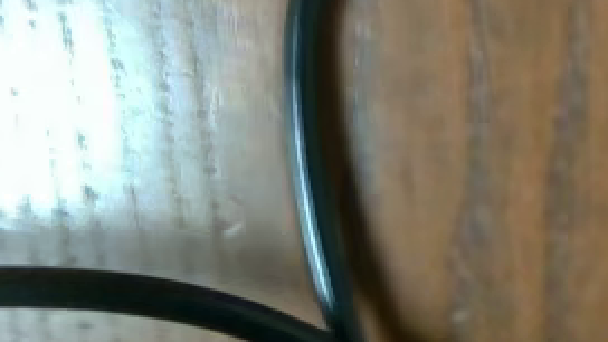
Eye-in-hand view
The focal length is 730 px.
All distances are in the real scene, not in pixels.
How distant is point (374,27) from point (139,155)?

3.5 cm

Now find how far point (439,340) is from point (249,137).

3.7 cm

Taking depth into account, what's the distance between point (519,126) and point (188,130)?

4.3 cm

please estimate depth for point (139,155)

10.1 cm

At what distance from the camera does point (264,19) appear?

9.7 cm

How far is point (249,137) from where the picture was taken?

9.8 cm

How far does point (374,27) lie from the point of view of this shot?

9.5 cm

